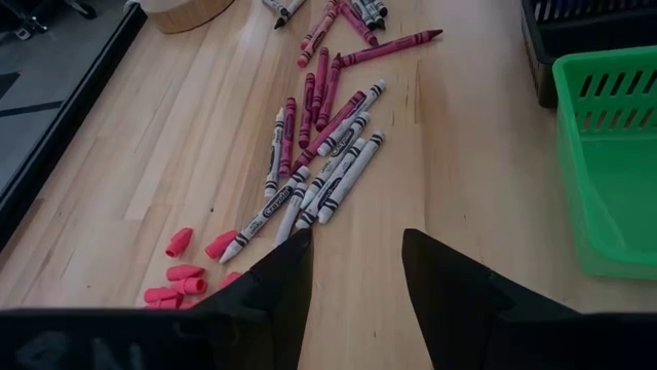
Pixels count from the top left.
To reach the green tray @ column 606, row 81, does the pinkish crayon @ column 306, row 112 need to go left or right, judging by the image?
Answer: Right
In comparison to the green tray @ column 606, row 81, how is the pinkish crayon @ column 306, row 112 placed relative to the camera: farther or closer?
Answer: Farther
Would the gripper come within 2 inches of the white crayon @ column 341, row 190 if it went straight ahead?
Answer: Yes
robot gripper, avoid the pinkish crayon @ column 306, row 112: which vertical image direction?
Answer: Down
The green tray @ column 606, row 81 remains still. In the picture, must the white crayon @ column 341, row 190 travel down or up to get to it?
Answer: Up
